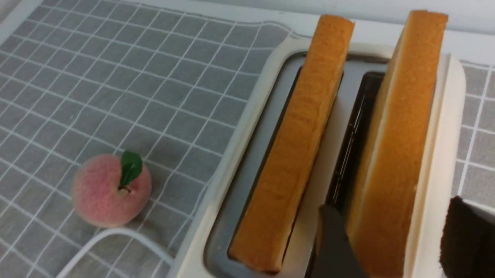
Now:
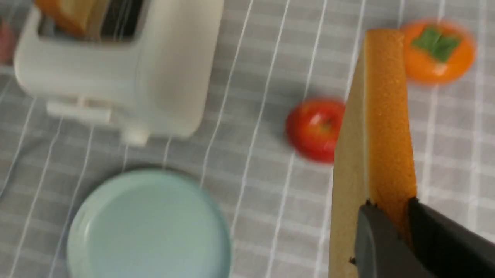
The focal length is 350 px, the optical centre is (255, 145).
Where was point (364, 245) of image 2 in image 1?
on the gripper
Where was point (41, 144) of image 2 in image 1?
out of view
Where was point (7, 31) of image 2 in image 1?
[131, 201]
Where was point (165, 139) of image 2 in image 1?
out of view
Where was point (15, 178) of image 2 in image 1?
out of view
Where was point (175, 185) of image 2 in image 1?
out of view
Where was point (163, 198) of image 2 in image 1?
out of view
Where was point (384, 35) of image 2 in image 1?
moved
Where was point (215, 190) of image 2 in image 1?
out of view
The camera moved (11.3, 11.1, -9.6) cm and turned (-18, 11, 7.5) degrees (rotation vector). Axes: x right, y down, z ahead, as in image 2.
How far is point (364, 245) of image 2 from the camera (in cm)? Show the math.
Same point in image 1: it moves with the camera, so can't triangulate
Depth ≈ 9.7 cm
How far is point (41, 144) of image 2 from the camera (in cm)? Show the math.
Same point in image 1: out of view, so can't triangulate
Depth ≈ 43.7 cm
